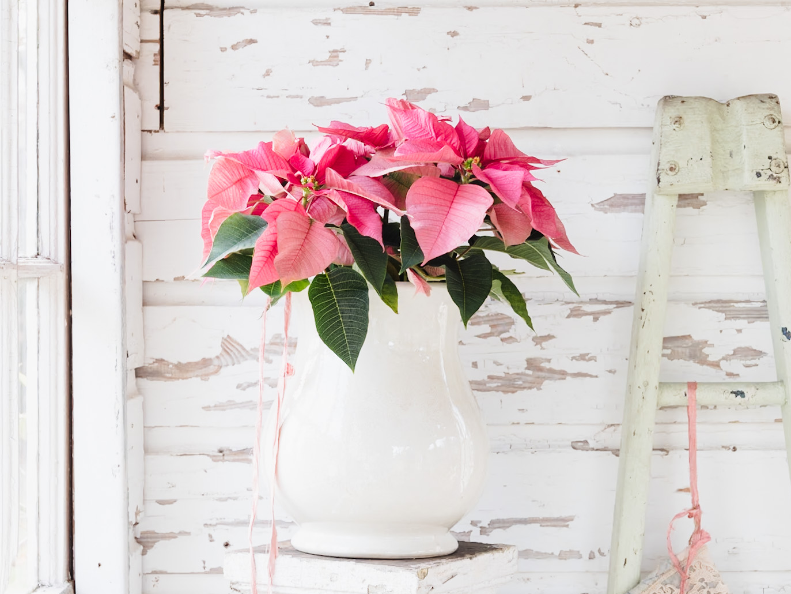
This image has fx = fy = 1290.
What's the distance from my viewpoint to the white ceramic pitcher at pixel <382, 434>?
Roughly 114 cm from the viewpoint.
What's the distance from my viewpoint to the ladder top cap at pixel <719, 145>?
Roughly 140 cm from the viewpoint.
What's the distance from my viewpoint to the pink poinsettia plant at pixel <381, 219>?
Roughly 115 cm from the viewpoint.
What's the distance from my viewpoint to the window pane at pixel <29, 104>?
Roughly 135 cm from the viewpoint.
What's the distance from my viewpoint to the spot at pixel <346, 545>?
Roughly 117 cm from the viewpoint.
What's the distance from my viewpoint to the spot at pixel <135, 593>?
Roughly 146 cm from the viewpoint.
